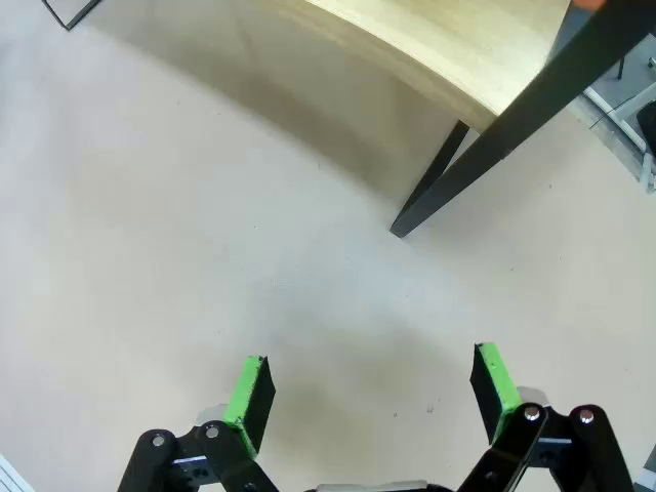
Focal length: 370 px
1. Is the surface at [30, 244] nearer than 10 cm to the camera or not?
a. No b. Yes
a
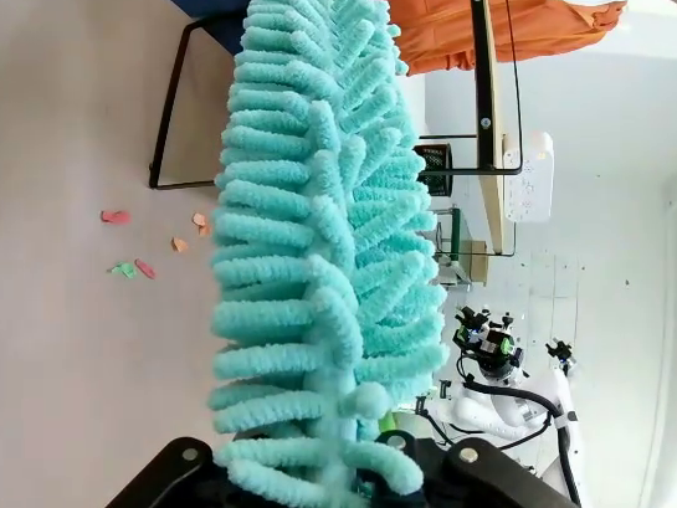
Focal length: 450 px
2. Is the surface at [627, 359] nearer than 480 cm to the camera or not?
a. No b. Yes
b
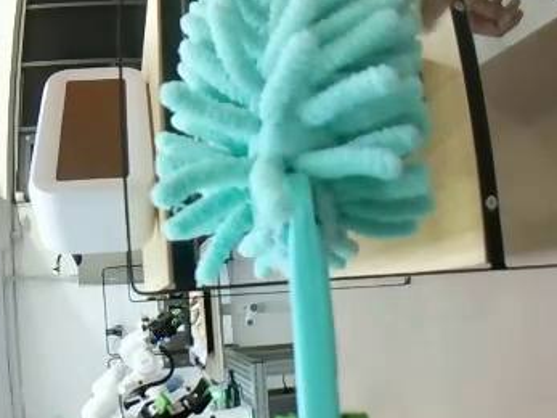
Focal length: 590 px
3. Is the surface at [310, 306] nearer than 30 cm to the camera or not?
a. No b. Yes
b
